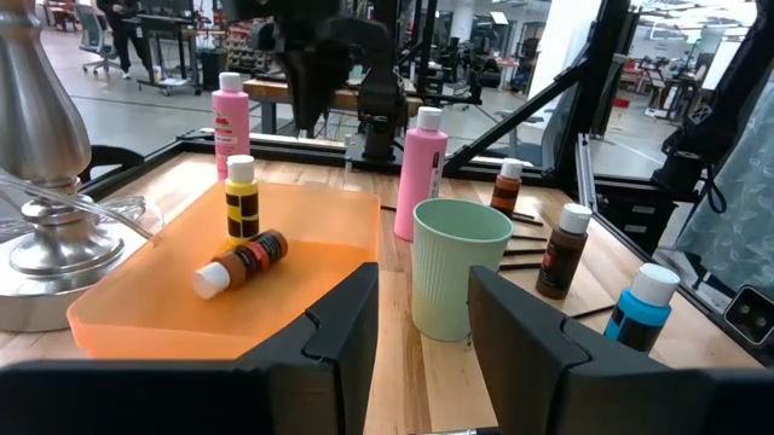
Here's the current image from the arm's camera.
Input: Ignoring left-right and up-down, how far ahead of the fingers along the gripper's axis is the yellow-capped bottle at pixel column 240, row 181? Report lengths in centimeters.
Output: 33.1 cm
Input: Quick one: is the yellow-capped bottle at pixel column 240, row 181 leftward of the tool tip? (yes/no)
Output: yes
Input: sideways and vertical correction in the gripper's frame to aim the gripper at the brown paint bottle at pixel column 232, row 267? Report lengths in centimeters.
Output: left 16.4 cm; down 11.8 cm
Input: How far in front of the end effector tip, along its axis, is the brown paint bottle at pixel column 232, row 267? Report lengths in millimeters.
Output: 246 mm
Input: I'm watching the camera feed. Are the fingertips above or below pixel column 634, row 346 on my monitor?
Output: above
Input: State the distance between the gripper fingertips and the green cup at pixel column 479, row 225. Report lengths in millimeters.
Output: 285 mm
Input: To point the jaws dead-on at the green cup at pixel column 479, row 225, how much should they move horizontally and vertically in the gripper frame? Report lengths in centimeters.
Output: right 7.7 cm; down 7.9 cm
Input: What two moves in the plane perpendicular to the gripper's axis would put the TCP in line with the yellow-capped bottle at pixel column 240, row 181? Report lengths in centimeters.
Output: left 17.9 cm; down 5.3 cm
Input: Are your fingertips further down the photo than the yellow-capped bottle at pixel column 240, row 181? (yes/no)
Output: yes
